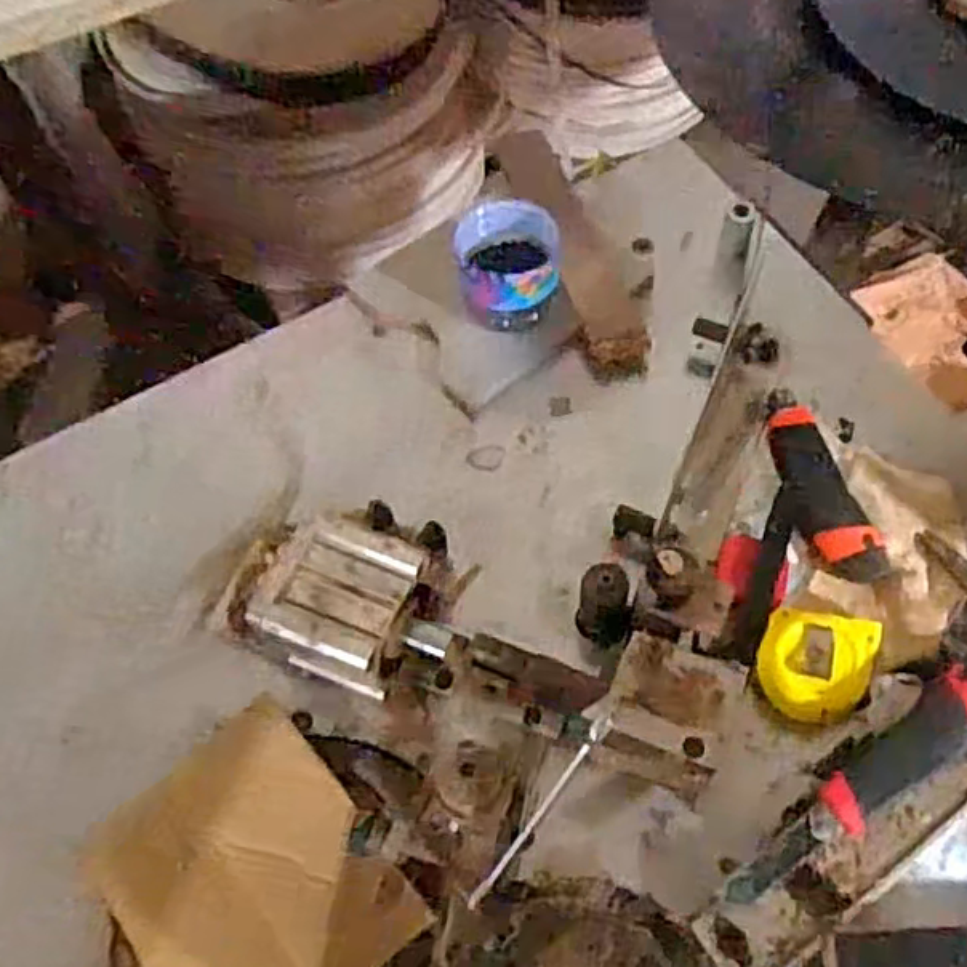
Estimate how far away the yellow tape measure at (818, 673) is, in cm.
61.8
